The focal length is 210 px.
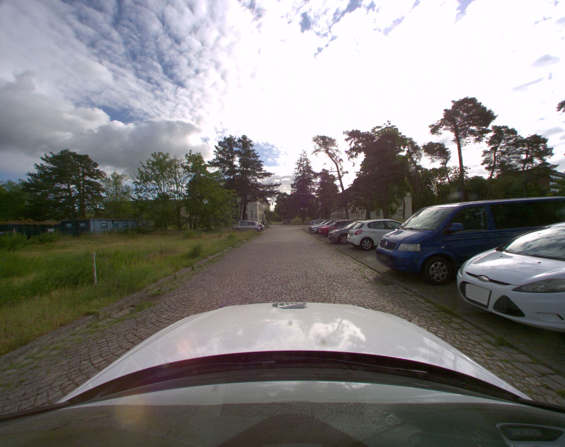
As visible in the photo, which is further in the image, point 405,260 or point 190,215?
point 190,215

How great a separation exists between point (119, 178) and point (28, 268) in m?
59.6

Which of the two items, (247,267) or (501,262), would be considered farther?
(247,267)

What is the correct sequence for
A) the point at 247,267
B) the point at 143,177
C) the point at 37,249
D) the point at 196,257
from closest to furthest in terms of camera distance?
the point at 247,267, the point at 196,257, the point at 37,249, the point at 143,177

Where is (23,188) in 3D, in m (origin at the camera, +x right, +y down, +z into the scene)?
(-62.42, -8.01, 50.12)

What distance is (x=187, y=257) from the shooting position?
8391mm

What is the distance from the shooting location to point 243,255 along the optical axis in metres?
9.63

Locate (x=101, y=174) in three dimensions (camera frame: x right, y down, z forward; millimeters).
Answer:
(-49646, -12746, 56849)

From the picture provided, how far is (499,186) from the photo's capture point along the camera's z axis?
160ft

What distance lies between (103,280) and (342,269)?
20.8ft

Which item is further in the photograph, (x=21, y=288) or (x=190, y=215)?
(x=190, y=215)

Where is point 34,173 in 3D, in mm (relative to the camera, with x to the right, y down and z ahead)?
(-52348, -9980, 43922)

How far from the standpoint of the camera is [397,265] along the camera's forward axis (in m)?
5.30

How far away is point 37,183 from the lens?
41.4m

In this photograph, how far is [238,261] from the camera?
811 centimetres

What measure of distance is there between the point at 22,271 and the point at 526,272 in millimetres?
11431

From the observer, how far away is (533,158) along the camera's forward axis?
143 ft

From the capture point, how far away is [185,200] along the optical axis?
79.3 feet

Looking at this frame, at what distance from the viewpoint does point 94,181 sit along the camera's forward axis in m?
47.2

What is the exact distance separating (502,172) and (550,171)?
968 cm

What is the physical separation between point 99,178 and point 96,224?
40781mm

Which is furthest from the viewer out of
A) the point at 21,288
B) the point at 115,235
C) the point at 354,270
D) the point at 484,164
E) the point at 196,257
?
the point at 484,164

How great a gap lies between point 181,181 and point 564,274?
2898 centimetres
